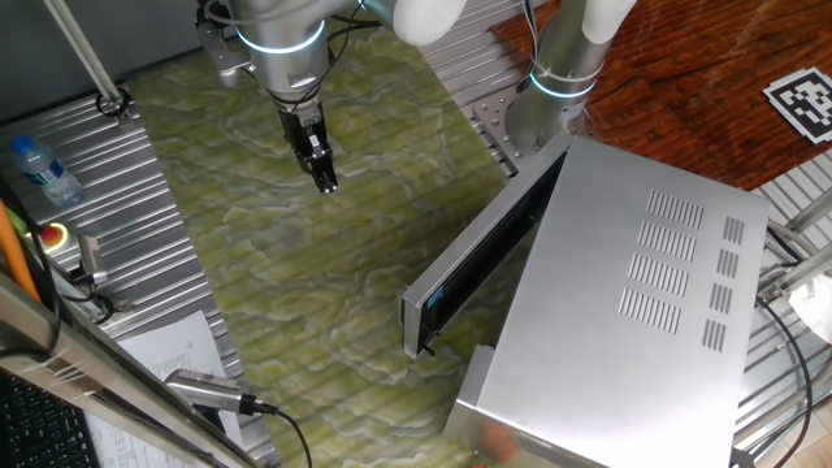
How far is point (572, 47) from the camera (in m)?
0.984
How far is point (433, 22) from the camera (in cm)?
63.9
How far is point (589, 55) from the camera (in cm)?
99.5
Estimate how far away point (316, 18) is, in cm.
67.6
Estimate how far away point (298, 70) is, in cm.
71.3
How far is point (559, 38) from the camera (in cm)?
98.8
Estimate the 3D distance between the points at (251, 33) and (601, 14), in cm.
53.0
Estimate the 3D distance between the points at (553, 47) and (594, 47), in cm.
6.8
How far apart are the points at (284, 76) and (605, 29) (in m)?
0.527
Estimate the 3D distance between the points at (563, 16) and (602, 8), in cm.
8.1
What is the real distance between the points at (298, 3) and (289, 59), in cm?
7.7
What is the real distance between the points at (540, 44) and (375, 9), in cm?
48.2
